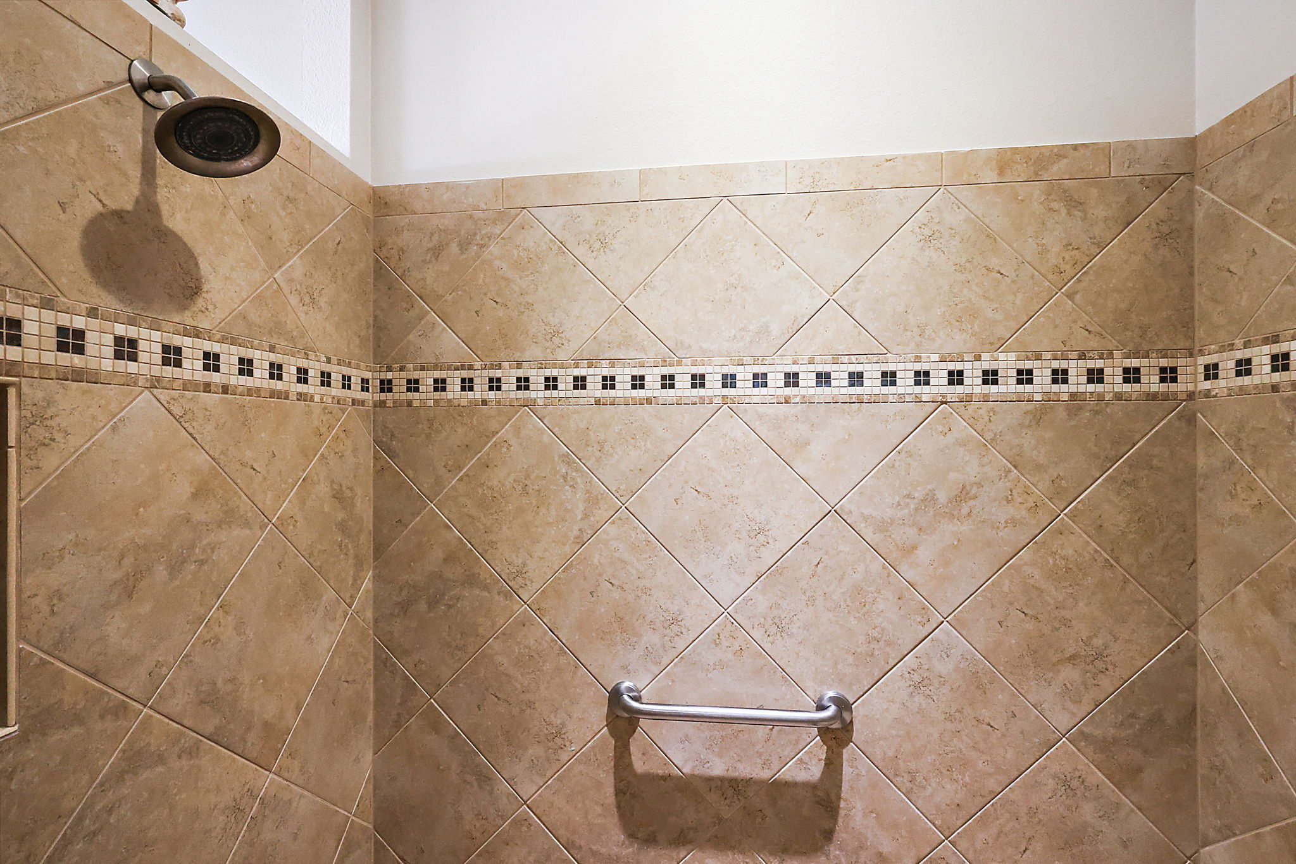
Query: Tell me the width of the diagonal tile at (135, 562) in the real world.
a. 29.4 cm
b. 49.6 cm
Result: a
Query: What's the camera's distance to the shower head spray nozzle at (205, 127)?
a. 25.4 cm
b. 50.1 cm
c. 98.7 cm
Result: c
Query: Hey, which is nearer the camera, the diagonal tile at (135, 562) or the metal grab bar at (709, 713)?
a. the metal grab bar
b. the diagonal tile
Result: b
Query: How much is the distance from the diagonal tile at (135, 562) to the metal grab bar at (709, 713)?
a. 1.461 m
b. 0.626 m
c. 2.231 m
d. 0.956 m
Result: d
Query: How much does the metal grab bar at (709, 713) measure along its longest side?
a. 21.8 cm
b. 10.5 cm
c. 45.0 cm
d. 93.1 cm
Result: c
